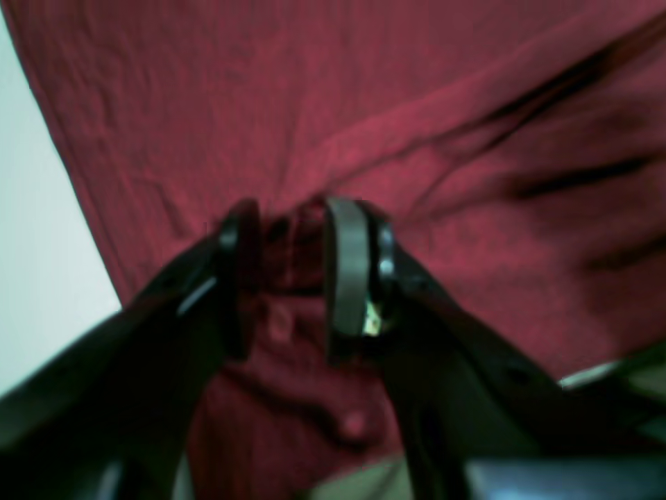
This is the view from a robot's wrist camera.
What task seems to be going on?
The gripper seems to be handling a piece of dark red cloth.
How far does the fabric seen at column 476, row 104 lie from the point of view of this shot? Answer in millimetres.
189
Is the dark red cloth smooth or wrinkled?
Wrinkled and creased
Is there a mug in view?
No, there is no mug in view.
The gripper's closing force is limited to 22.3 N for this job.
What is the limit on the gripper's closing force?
The closing force is limited to 22.3 N.
